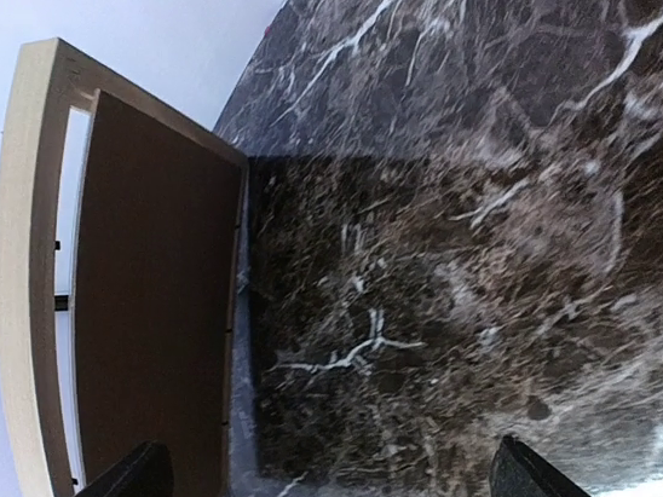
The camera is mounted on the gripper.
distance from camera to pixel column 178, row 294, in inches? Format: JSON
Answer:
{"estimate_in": 12.6}
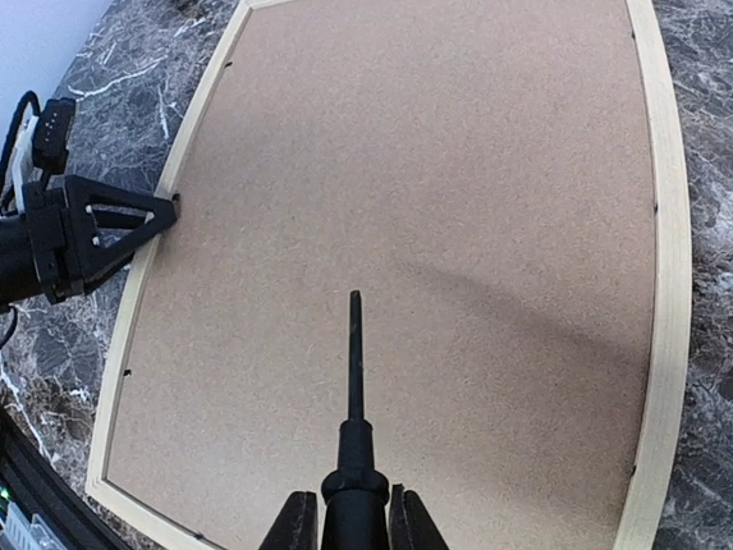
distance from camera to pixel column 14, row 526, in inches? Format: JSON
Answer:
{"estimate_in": 11.5}
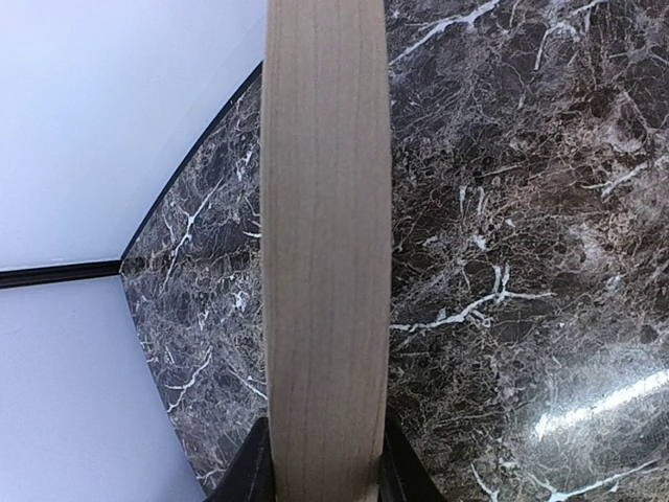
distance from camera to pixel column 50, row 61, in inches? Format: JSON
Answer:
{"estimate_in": 11.0}
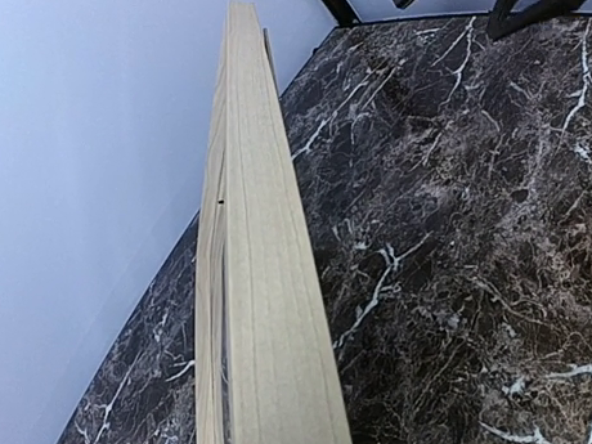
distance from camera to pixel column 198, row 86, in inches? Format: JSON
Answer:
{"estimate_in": 26.7}
